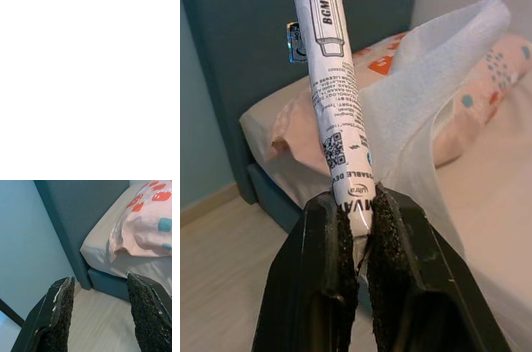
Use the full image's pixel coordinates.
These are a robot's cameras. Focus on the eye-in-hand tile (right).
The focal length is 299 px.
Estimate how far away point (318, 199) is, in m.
0.09
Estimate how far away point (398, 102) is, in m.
0.12
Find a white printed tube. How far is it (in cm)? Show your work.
Location: (332, 95)
Endpoints: (316, 120), (361, 112)
Apparent size = √((361 - 316)² + (120 - 112)²) = 46 px
Real size ≈ 1.6 cm
Depth = focal length × real size / apparent size = 299 × 1.6 / 46 = 10.4 cm
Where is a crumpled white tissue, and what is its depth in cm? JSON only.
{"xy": [422, 95], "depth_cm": 11.9}
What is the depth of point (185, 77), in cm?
82.4
